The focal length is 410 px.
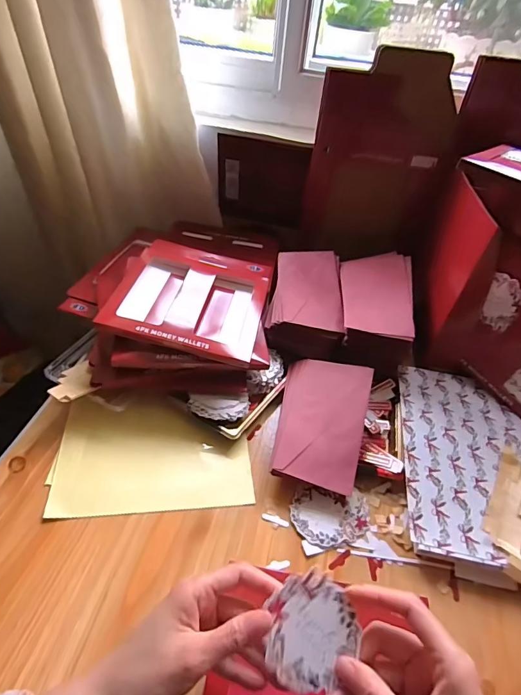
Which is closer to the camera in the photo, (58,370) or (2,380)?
(58,370)

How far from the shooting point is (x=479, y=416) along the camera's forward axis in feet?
1.815

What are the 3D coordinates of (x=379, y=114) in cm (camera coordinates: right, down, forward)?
(17.4, -34.3, 61.6)

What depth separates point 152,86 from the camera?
0.668 metres

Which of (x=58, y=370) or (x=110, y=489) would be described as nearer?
(x=110, y=489)

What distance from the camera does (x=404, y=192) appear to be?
0.682 meters

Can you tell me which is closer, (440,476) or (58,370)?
(440,476)

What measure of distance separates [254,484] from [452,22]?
1.029 meters

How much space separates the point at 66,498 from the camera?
443mm

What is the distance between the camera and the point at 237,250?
78.9cm

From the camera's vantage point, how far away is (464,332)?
0.567m

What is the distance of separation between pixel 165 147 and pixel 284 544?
26.46 inches

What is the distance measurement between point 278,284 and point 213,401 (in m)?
0.229

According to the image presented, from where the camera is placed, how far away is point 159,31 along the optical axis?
59.4 cm

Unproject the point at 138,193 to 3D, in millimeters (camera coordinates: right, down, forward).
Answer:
(-238, -299, 800)

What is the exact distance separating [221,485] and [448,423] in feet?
0.986

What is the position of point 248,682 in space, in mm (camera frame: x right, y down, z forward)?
(-9, 240, 297)

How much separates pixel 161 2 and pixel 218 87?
0.660 ft

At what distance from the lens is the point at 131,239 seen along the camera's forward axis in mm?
764

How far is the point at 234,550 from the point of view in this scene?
42.3cm

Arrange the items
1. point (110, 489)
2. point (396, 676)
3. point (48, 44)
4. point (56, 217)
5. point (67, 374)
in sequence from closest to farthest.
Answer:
point (396, 676) < point (110, 489) < point (67, 374) < point (48, 44) < point (56, 217)

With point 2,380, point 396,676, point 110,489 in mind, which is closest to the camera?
point 396,676

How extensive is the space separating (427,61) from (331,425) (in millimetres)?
504
